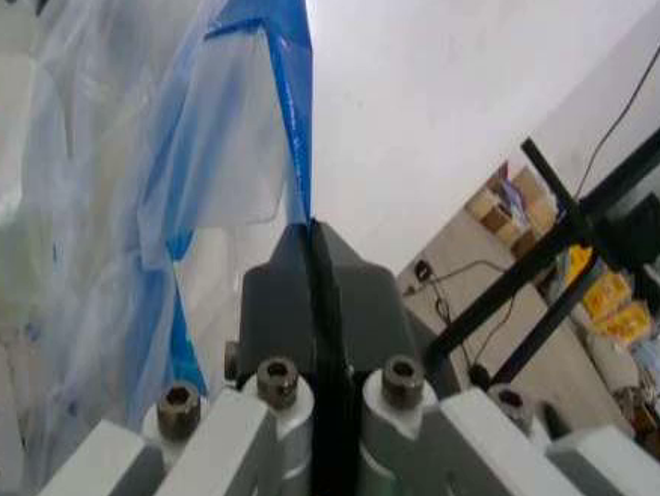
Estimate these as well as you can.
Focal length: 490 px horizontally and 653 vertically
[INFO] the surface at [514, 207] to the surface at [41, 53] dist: 3.73 metres
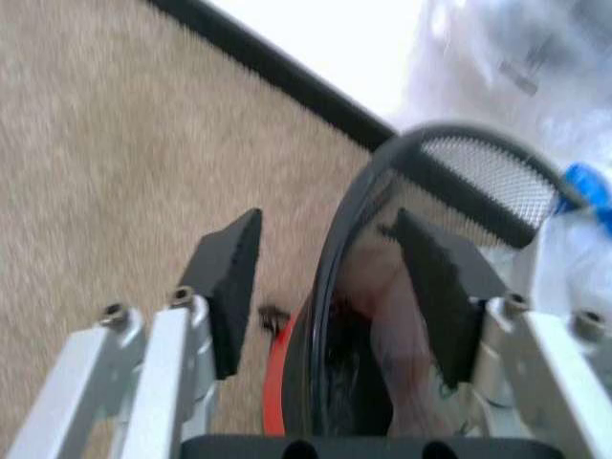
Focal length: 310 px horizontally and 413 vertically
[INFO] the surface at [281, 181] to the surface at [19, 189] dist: 0.29 metres
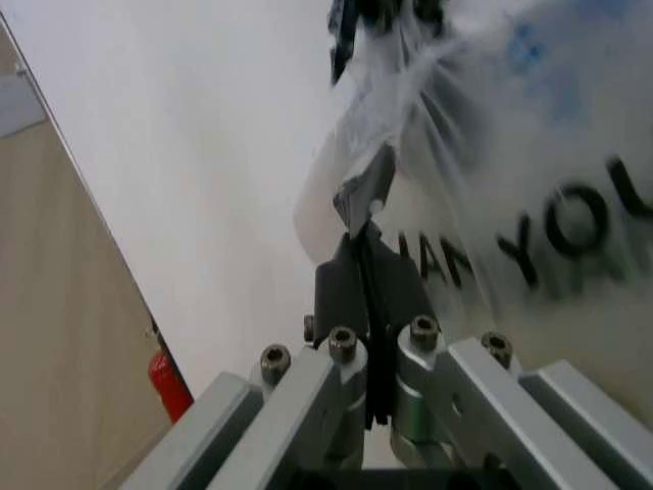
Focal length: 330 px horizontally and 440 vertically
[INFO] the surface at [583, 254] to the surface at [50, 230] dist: 2.15 metres
